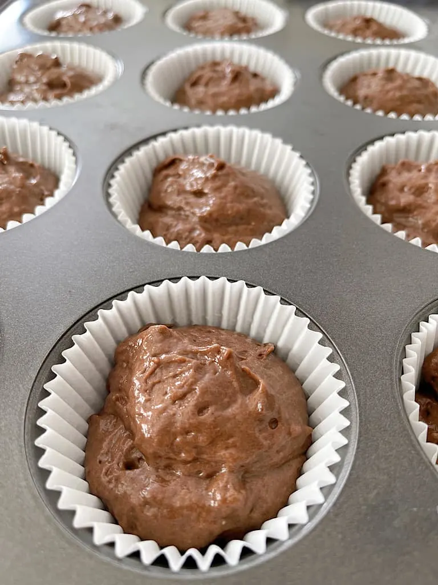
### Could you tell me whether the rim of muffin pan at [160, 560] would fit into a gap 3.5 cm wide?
No.

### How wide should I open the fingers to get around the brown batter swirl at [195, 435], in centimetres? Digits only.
5.0

